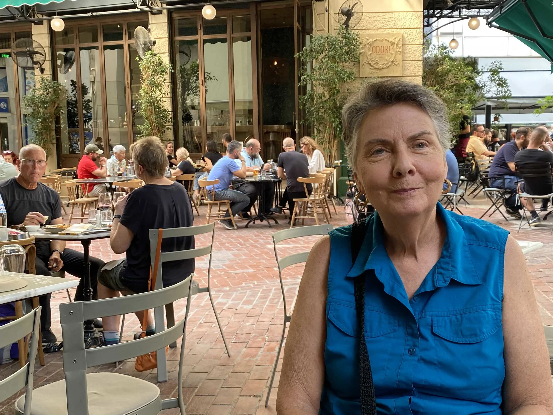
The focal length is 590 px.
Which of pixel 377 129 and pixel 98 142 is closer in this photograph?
pixel 377 129

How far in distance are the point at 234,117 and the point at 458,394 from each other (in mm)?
13829

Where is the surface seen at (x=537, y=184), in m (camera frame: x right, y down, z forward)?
(4.20, -0.37, 9.36)

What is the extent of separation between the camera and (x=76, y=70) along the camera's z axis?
16514mm

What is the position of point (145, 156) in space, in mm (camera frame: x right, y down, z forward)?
(-947, -366, 4338)

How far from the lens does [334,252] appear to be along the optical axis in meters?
1.66

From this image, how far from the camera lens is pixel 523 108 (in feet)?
85.7

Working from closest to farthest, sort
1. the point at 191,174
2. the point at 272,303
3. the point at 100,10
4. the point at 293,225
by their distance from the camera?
the point at 272,303, the point at 293,225, the point at 191,174, the point at 100,10

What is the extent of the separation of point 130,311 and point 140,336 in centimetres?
268

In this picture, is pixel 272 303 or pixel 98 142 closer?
pixel 272 303

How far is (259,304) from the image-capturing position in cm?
561

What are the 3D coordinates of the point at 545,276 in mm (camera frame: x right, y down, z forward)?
(2871, 733, 6184)

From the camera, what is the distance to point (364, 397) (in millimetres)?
1448

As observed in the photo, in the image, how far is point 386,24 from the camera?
13.2 meters

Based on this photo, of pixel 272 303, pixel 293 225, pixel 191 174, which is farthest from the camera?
pixel 191 174

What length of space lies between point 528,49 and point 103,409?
31.3 metres

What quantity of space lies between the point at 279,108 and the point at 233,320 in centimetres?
1014

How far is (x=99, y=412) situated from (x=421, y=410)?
135cm

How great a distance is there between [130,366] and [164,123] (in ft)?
37.4

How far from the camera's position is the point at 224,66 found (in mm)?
14912

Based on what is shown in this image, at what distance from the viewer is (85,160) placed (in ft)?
38.9

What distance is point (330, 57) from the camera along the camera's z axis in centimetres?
1261

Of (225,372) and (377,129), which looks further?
(225,372)
